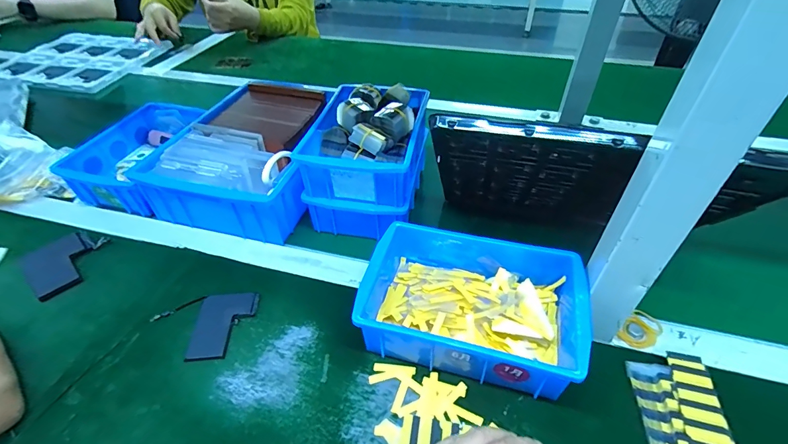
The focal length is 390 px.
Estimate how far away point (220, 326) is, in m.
0.40
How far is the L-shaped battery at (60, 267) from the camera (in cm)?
46.4
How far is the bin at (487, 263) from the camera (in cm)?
38.8
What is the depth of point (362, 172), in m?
0.46
